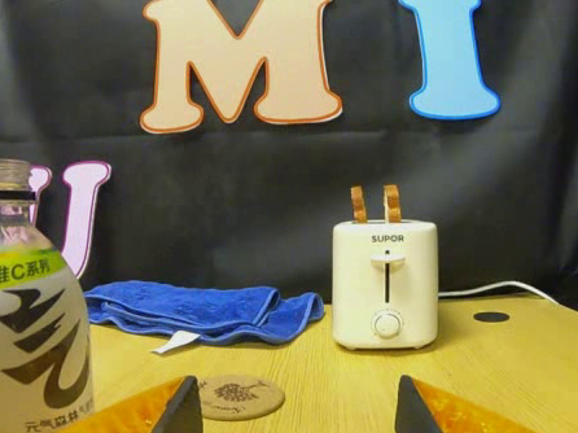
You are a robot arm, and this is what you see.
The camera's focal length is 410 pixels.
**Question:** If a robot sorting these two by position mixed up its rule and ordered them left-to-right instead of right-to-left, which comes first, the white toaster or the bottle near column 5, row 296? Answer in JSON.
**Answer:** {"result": "the bottle"}

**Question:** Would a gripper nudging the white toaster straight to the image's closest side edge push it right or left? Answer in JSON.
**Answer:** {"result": "right"}

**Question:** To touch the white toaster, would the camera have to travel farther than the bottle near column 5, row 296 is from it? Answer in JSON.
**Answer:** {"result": "yes"}

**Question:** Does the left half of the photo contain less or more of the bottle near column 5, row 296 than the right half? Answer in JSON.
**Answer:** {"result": "more"}

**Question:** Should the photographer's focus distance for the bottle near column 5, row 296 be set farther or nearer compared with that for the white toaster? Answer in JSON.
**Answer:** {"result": "nearer"}

